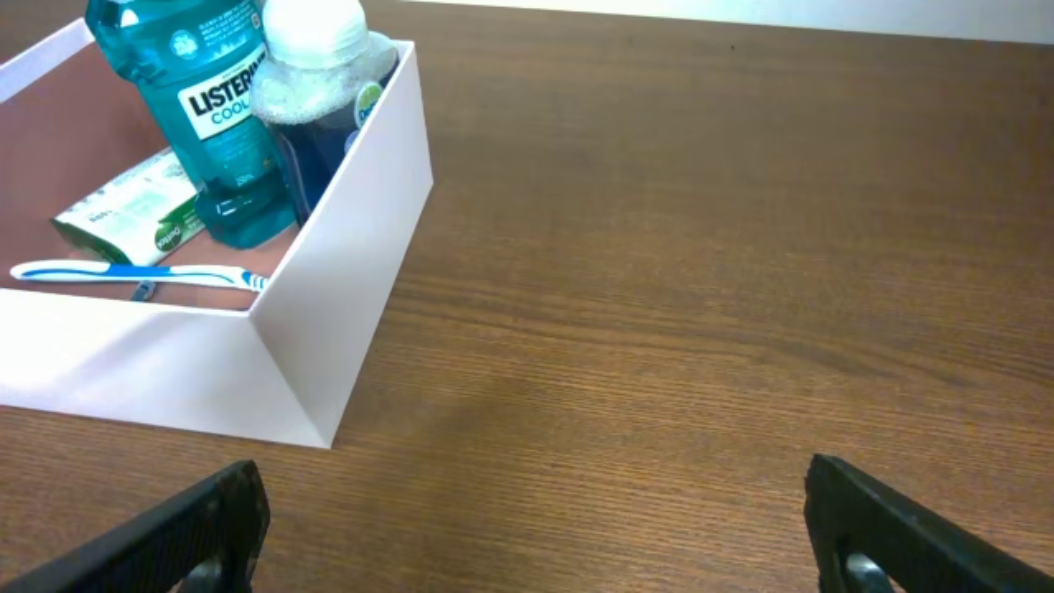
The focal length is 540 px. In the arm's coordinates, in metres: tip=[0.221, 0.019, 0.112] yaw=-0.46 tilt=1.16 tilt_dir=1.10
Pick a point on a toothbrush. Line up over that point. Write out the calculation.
Toothbrush: pixel (53, 270)
Spot straight below the gripper: below the picture
Offset right in the picture ≈ -0.249 m
Offset up in the picture ≈ 0.159 m
Picture right, in the arm's axes = (cos(yaw), sin(yaw)) = (cos(-0.46), sin(-0.46)) = (0.896, -0.444)
Picture up, in the arm's axes = (-sin(yaw), cos(yaw)) = (0.444, 0.896)
Move = offset right × picture right + offset up × picture up = -0.249 × (0.896, -0.444) + 0.159 × (0.444, 0.896) = (-0.153, 0.253) m
Target = tip + move = (0.221, 0.019) + (-0.153, 0.253) = (0.068, 0.272) m
Distance to move = √((-0.153)² + 0.253²) = 0.296 m
Lined up before moving (within 0.02 m)? 0.296 ≥ 0.02, so no
